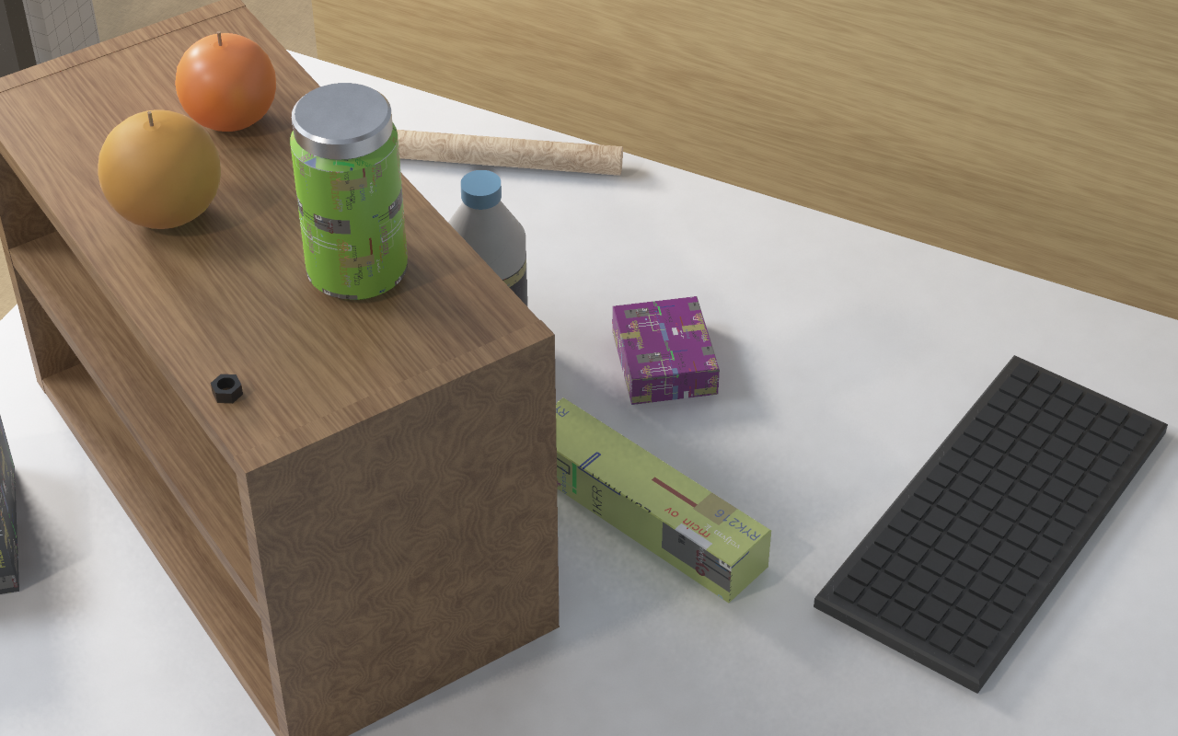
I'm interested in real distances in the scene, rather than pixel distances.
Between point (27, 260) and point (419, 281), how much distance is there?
370mm

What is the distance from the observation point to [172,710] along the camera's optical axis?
1.440 metres

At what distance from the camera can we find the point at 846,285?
5.726ft

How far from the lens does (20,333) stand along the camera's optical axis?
5.593 ft

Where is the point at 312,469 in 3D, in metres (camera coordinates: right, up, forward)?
(-0.161, -0.059, 1.243)

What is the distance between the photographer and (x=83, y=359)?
58.25 inches

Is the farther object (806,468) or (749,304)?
(749,304)

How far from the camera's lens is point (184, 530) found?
1.535 metres

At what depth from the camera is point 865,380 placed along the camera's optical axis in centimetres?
166.7

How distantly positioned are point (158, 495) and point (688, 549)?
390 mm

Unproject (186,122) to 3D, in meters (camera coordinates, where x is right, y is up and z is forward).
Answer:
(-0.252, 0.154, 1.337)

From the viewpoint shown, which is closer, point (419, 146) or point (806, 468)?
point (806, 468)

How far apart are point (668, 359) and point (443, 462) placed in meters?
0.374

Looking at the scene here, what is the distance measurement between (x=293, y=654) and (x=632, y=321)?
1.494 feet

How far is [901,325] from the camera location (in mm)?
1712

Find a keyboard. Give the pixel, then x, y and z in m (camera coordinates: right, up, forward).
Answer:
(991,523), at (0.290, -0.112, 1.538)

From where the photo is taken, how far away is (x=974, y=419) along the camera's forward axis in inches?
63.47

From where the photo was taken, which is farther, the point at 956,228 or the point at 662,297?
the point at 956,228
